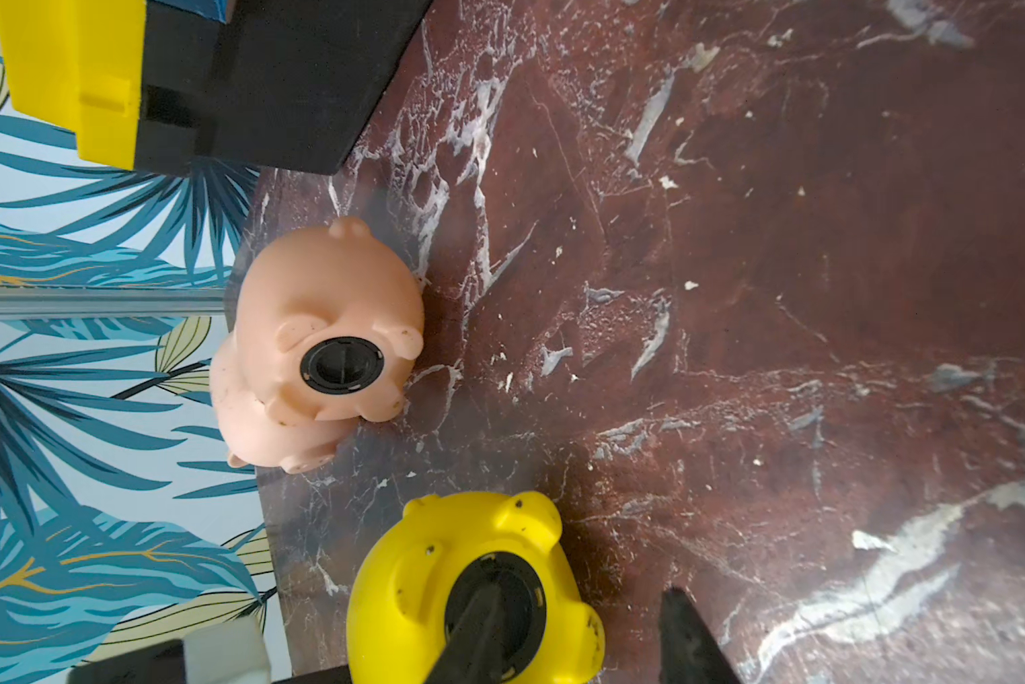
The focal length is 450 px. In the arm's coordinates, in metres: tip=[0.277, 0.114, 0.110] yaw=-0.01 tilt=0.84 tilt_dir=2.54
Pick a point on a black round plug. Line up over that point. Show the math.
Black round plug: at (528, 606)
Spot straight below the gripper: (762, 491)
Offset right in the picture ≈ -0.070 m
Offset up in the picture ≈ -0.046 m
Picture right, in the arm's axes = (cos(yaw), sin(yaw)) = (cos(-0.01), sin(-0.01)) = (1.000, -0.010)
Picture up, in the arm's axes = (-sin(yaw), cos(yaw)) = (0.010, 1.000)
Move = offset right · picture right + offset up · picture up = -0.070 · (1.000, -0.010) + (-0.046) · (0.010, 1.000) = (-0.070, -0.045) m
Goal = tip + move = (0.277, 0.114) + (-0.070, -0.045) = (0.207, 0.069) m
Length of the move = √((-0.070)² + (-0.045)²) = 0.083 m
Already lined up (within 0.02 m)? 0.083 ≥ 0.02, so no
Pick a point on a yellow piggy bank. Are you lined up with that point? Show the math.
Yellow piggy bank: at (432, 606)
Spot straight below the gripper: (762, 491)
Offset right in the picture ≈ -0.091 m
Offset up in the picture ≈ -0.042 m
Picture right, in the arm's axes = (cos(yaw), sin(yaw)) = (cos(-0.01), sin(-0.01)) = (1.000, -0.010)
Picture up, in the arm's axes = (-sin(yaw), cos(yaw)) = (0.010, 1.000)
Move = offset right · picture right + offset up · picture up = -0.091 · (1.000, -0.010) + (-0.042) · (0.010, 1.000) = (-0.091, -0.041) m
Goal = tip + move = (0.277, 0.114) + (-0.091, -0.041) = (0.186, 0.073) m
Length of the move = √((-0.091)² + (-0.041)²) = 0.100 m
Lined up (within 0.02 m)? 0.100 ≥ 0.02, so no
